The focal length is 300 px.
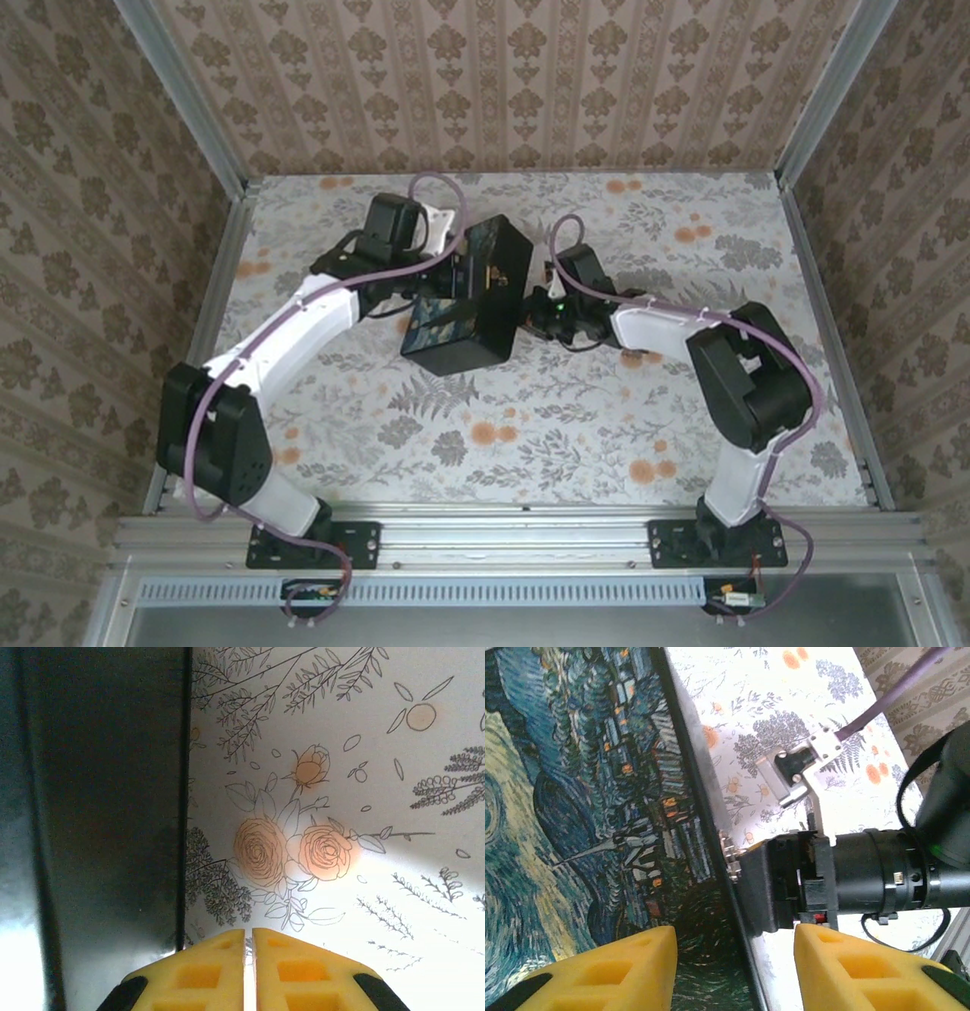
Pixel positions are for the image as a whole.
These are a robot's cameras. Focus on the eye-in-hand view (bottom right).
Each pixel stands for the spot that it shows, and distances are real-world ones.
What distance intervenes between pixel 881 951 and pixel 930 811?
0.120 metres

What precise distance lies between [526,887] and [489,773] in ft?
0.150

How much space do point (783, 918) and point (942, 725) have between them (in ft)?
1.970

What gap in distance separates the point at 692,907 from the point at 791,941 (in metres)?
0.269

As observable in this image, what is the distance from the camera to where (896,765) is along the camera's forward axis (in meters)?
0.570

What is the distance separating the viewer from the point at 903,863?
0.183 meters

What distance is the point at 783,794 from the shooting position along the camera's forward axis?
0.198 metres

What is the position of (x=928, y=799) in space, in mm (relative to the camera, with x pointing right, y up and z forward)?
(108, 17, 159)

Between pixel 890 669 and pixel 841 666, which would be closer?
pixel 841 666

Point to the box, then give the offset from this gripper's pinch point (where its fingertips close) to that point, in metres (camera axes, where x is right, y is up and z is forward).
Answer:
(576, 799), offset (-0.059, 0.046, 0.016)

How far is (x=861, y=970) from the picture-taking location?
71 millimetres

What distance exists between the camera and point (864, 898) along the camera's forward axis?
0.187 meters

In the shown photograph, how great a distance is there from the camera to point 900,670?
0.593 metres

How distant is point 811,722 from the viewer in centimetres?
46.1

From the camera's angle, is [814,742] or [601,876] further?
[814,742]

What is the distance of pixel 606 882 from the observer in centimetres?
11.2

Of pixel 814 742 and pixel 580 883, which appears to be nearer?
pixel 580 883

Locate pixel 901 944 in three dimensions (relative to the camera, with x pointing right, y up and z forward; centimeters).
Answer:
(26.1, -17.4, 44.4)
